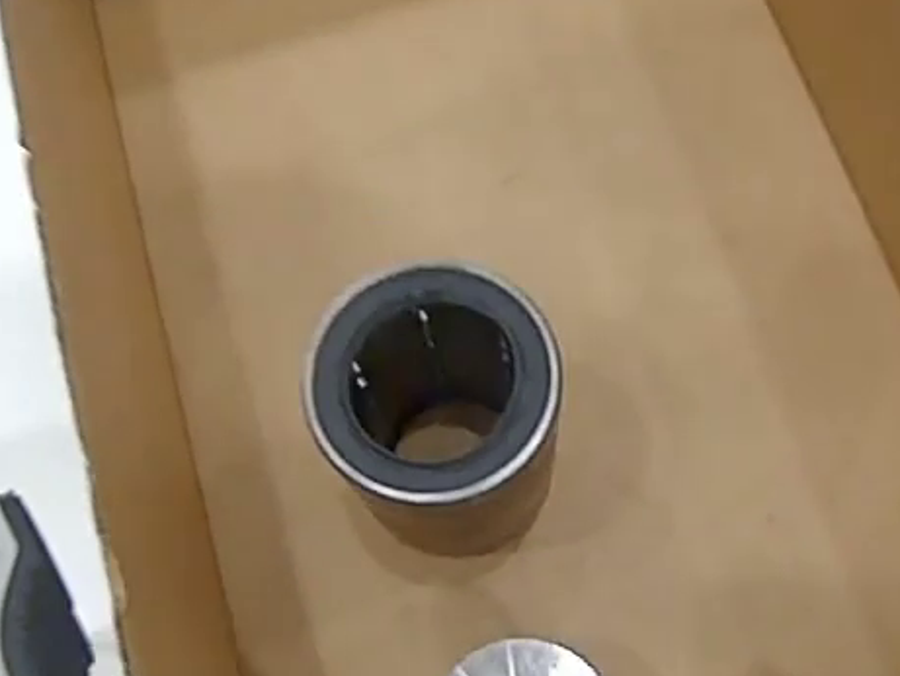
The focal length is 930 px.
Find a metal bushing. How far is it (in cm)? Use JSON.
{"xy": [436, 370], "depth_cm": 21.6}
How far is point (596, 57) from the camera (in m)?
0.278
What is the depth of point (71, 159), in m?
0.227
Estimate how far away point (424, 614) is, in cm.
23.6
